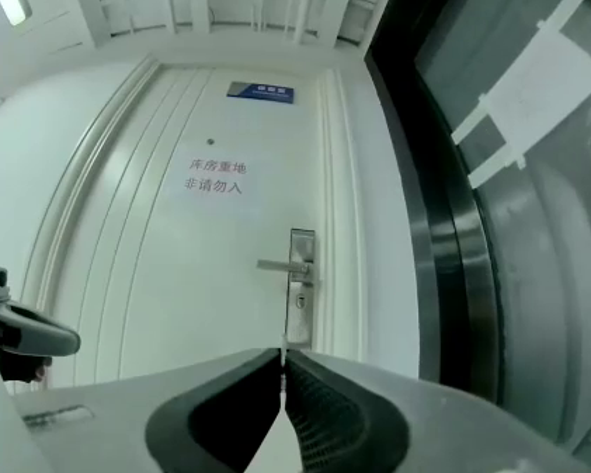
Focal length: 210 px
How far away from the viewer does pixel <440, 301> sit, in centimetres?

49.4 centimetres.

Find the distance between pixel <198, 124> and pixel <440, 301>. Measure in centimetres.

98.0 centimetres.

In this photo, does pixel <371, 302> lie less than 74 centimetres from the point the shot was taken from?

Yes.

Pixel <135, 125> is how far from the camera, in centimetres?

66.0 centimetres.

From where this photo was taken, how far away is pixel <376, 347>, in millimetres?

497 millimetres.

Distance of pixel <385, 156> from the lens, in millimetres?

746 millimetres.

